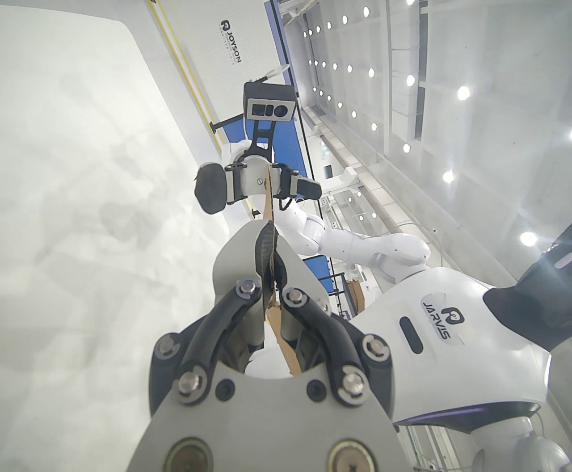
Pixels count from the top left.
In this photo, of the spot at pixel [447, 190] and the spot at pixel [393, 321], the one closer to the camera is the spot at pixel [393, 321].
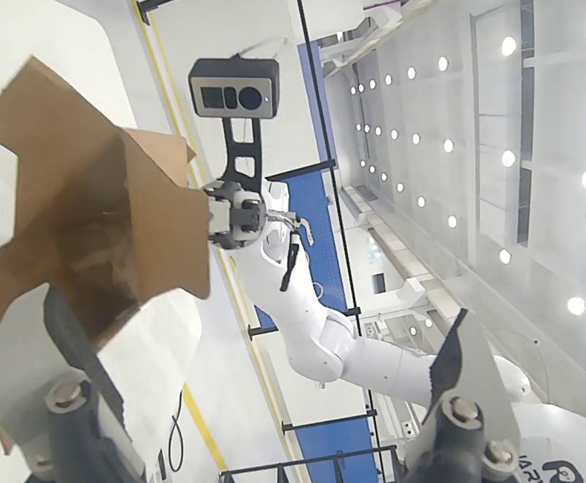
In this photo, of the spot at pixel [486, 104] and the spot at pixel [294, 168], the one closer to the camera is the spot at pixel [294, 168].
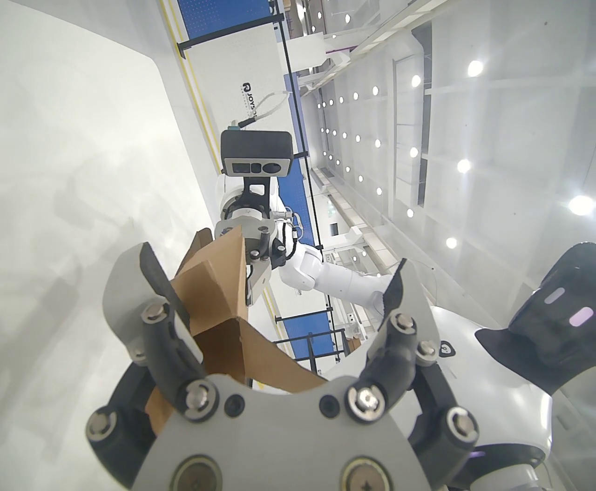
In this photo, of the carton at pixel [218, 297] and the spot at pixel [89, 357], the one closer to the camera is the carton at pixel [218, 297].
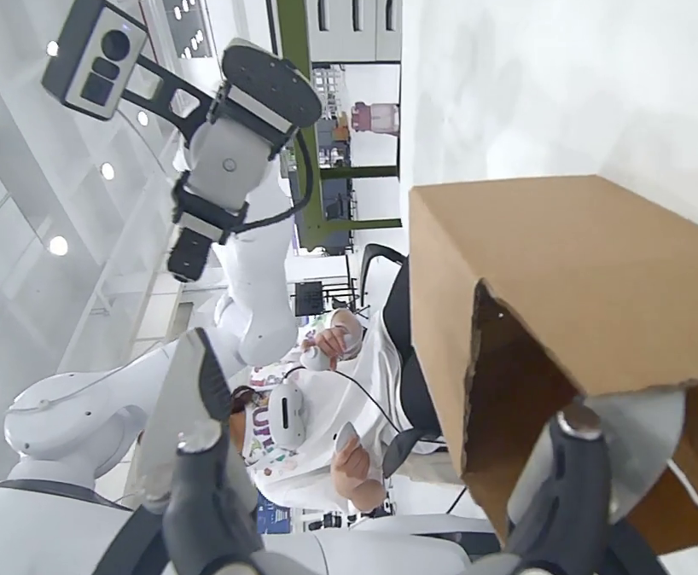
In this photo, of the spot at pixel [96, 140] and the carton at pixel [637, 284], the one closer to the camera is the carton at pixel [637, 284].
